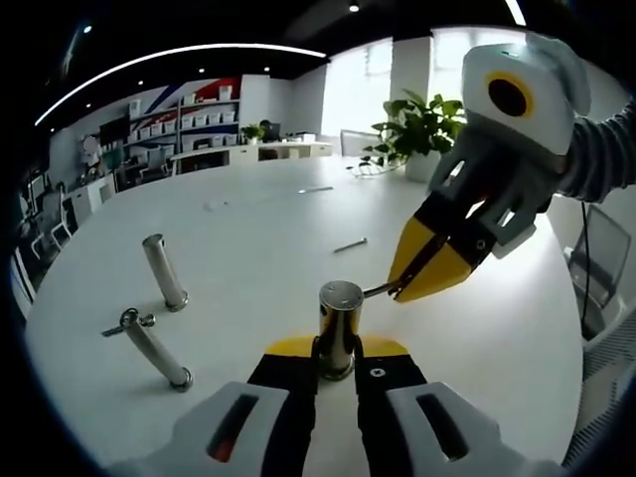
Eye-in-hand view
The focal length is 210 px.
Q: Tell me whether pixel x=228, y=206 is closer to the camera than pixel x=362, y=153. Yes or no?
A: Yes
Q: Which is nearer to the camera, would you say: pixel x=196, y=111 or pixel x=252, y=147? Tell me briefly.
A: Going with pixel x=252, y=147.
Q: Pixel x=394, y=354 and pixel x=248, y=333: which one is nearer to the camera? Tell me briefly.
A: pixel x=394, y=354
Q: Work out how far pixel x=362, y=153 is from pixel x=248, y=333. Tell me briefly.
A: Close to 1.70 m.
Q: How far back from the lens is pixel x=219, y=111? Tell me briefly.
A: About 3.69 m.
